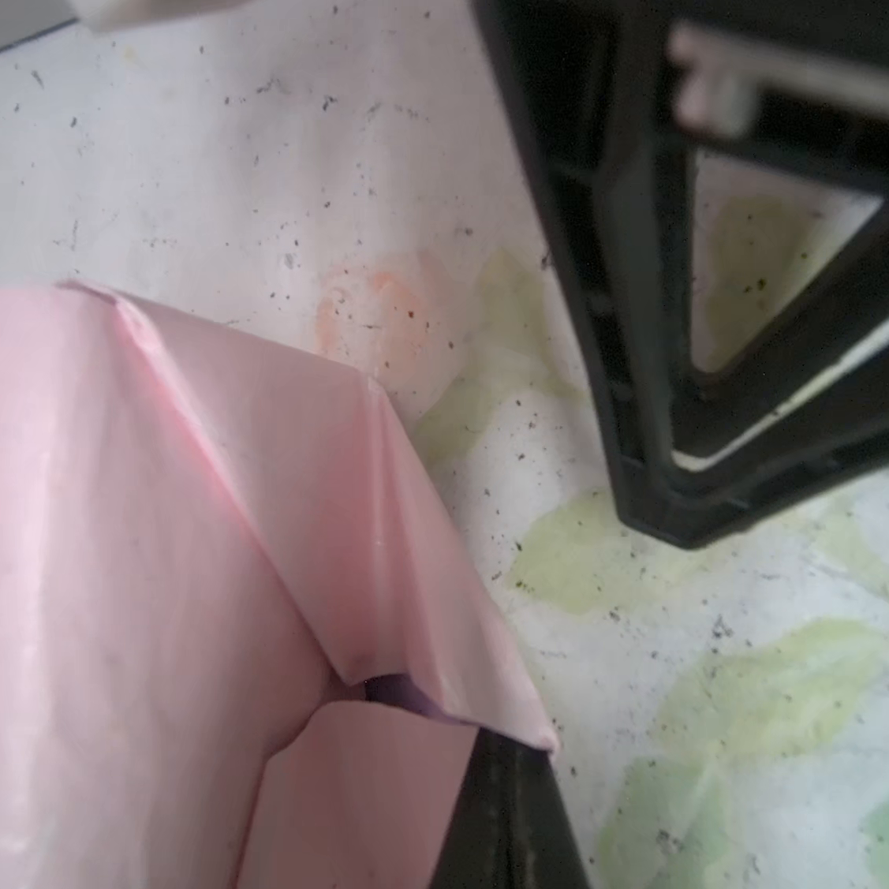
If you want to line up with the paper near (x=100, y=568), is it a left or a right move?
Left
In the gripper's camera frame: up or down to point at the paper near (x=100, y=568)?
Up
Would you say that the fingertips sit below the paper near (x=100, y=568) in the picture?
Yes
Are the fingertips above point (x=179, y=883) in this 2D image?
Yes
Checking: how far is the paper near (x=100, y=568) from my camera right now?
7cm
